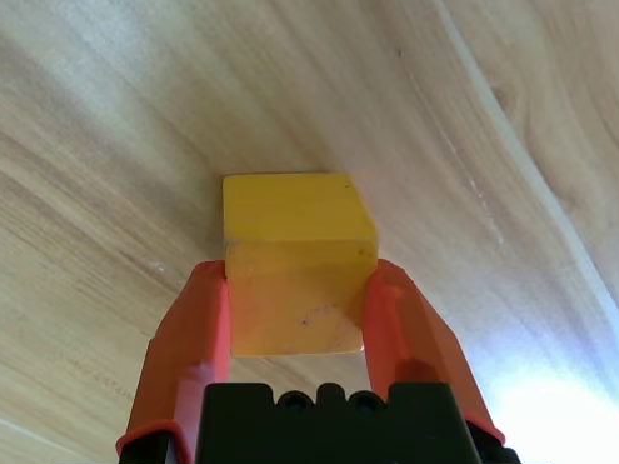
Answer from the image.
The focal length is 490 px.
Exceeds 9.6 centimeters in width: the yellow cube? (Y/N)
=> N
